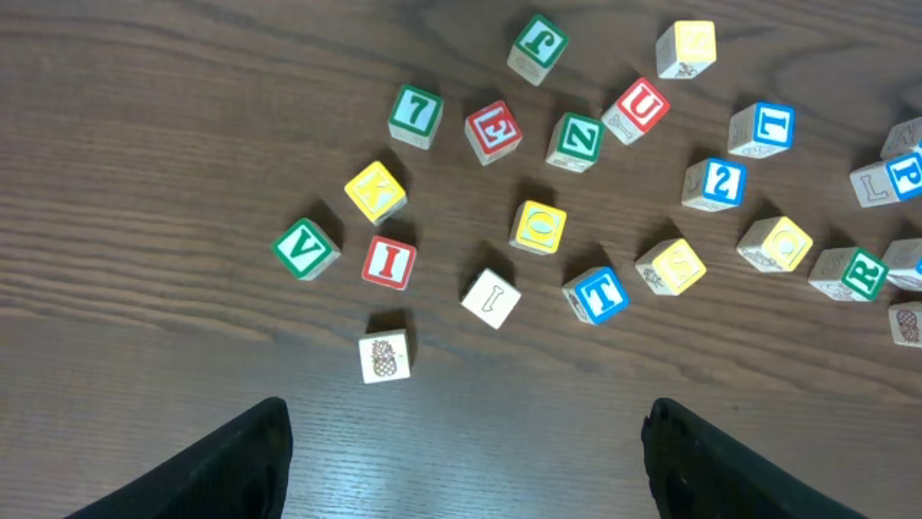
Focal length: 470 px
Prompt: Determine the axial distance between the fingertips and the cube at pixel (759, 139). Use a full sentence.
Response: The along-axis distance from the fingertips to the cube at pixel (759, 139) works out to 26.9 centimetres.

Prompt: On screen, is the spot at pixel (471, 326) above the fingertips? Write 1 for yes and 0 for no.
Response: 1.

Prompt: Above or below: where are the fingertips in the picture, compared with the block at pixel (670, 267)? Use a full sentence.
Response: In the picture, the fingertips are below the block at pixel (670, 267).

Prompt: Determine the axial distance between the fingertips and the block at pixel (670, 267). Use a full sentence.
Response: The along-axis distance from the fingertips to the block at pixel (670, 267) works out to 22.0 centimetres.

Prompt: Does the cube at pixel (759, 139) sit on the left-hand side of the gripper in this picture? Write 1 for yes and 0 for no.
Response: 0

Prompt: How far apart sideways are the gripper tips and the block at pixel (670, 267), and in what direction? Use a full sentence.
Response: Taken left-right from the claw, the block at pixel (670, 267) is located 14.4 centimetres to the right.

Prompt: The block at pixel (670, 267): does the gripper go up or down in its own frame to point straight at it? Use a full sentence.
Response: In gripper coordinates, pointing straight at the block at pixel (670, 267) requires the gripper to move down.

